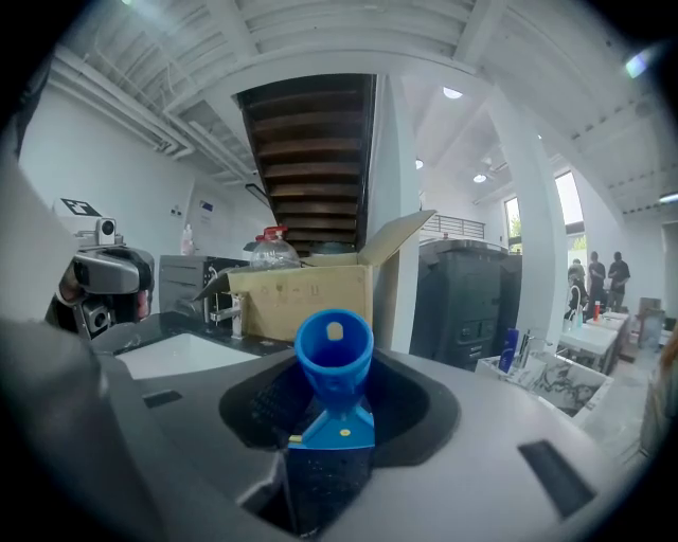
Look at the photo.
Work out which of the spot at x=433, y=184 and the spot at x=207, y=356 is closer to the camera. That's the spot at x=207, y=356.
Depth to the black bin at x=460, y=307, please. Somewhere near 0.73 m.
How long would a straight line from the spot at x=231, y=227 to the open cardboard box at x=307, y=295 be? Close to 3.30 m.
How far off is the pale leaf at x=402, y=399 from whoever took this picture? No pale leaf in view, so I can't say.
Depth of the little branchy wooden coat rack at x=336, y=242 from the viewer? I can't see the little branchy wooden coat rack here.
